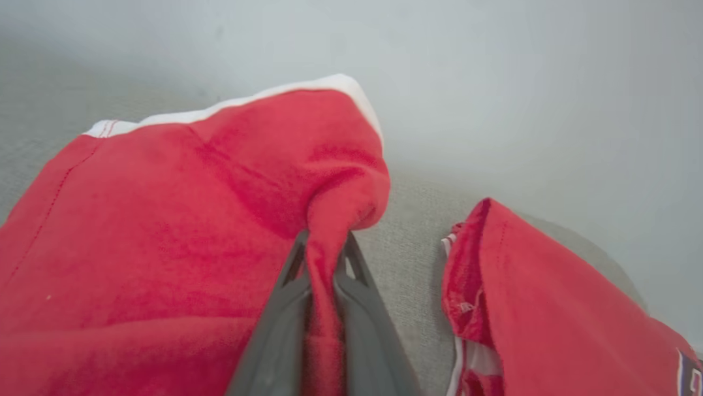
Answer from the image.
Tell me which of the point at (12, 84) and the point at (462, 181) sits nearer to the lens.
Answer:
the point at (12, 84)
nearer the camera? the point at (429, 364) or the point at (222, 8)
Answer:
the point at (429, 364)
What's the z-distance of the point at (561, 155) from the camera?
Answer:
391mm
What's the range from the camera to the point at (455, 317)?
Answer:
190mm
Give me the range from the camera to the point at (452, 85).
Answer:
366mm
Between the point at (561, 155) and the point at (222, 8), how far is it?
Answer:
420mm
